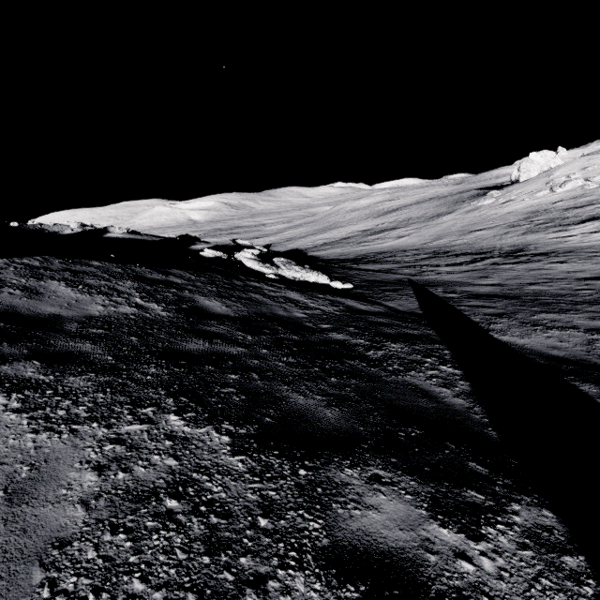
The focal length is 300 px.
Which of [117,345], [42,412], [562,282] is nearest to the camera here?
[42,412]

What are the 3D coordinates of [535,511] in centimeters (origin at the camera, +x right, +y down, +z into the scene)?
(193, 173, 246)

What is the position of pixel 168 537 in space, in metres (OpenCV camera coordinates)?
(-0.82, 1.48, 1.87)

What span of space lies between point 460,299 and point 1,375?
1147cm

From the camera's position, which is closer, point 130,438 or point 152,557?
point 152,557

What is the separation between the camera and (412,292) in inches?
458

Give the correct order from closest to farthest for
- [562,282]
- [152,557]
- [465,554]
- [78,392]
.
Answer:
[152,557] < [465,554] < [78,392] < [562,282]

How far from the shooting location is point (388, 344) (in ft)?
19.5

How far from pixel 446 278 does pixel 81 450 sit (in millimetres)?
15679

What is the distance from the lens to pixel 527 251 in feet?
59.1

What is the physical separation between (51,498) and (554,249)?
22.9 m

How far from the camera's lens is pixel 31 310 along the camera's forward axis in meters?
4.84

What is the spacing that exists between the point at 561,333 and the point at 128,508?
890 cm

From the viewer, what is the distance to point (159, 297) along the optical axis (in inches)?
257

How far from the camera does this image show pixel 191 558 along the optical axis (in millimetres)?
1782

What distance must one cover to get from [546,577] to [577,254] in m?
19.3

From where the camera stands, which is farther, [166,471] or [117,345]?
[117,345]

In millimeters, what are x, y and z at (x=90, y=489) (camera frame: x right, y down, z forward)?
(-1458, 1321, 2088)

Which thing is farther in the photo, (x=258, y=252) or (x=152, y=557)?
(x=258, y=252)

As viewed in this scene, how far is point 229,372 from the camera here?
3943 millimetres

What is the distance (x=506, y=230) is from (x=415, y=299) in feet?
64.1

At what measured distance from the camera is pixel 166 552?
1.79 meters

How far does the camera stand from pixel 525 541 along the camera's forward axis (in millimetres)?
2184
